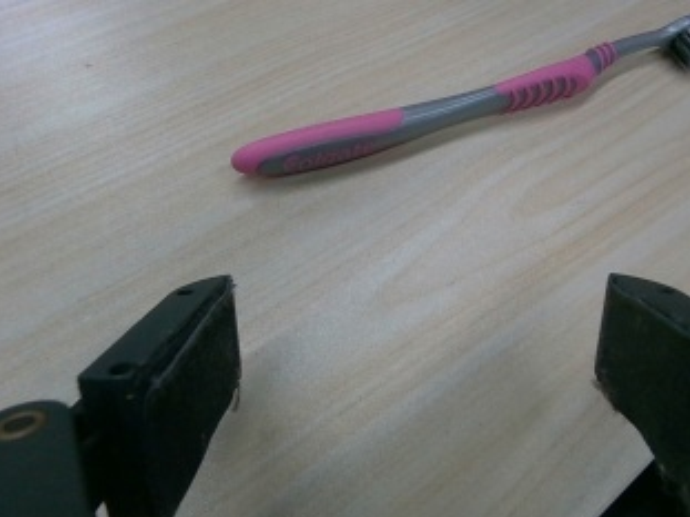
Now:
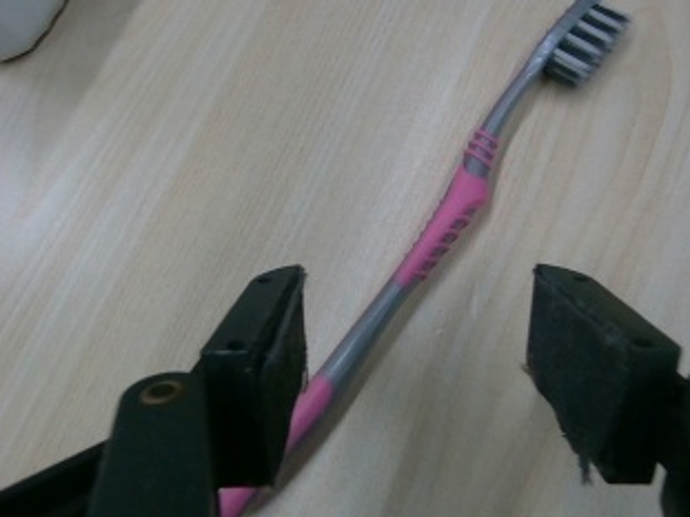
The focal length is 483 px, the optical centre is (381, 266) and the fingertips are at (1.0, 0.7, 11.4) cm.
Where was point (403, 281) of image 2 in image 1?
[501, 92]
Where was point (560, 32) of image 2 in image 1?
out of view
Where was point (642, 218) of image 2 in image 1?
out of view
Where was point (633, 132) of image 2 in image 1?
out of view
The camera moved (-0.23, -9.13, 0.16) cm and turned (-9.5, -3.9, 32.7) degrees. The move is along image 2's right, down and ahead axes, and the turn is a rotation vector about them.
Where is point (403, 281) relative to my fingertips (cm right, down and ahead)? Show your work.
Same point in image 1: (501, 92)
Lens distortion: small
Corrected for the turn = (501, 92) rotated by (9.5, 3.9, -32.7) degrees = (398, -56)
Disparity in y = -56 - 281 = -337 px
Pixels from centre = -56 - 266 = -322 px
Depth = (focal length · move down - pixels from centre · move ahead) / disparity = (483 · (-9.13) - (-322) · 0.16) / (-337) = (-4409.79 - (-51.52)) / (-337) = -4358.27 / (-337) = 12.9 cm
Right of the camera = (x - centre x) · depth / focal length = (403 - 381) · 12.9 / 483 = 0.6 cm
Down from the camera = (y - centre y) · depth / focal length = (281 - 266) · 12.9 / 483 = 0.4 cm
From the fingertips = (right, down, depth) - fingertips = (0.6, 0.4, 12.9) - (1.0, 0.7, 11.4) = (-0.4, -0.3, 1.5) cm
Would closing now pinch that exact spot? no
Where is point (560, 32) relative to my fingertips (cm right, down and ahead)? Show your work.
Same point in image 1: out of view, so can't triangulate
Depth ≈ 14.1 cm
Right of the camera = (x - centre x) · depth / focal length = (560 - 381) · 14.1 / 483 = 5.2 cm
Down from the camera = (y - centre y) · depth / focal length = (32 - 266) · 14.1 / 483 = -6.8 cm
From the fingertips = (right, down, depth) - fingertips = (5.2, -6.8, 14.1) - (1.0, 0.7, 11.4) = (4.2, -7.5, 2.7) cm
Would closing now pinch that exact spot? no
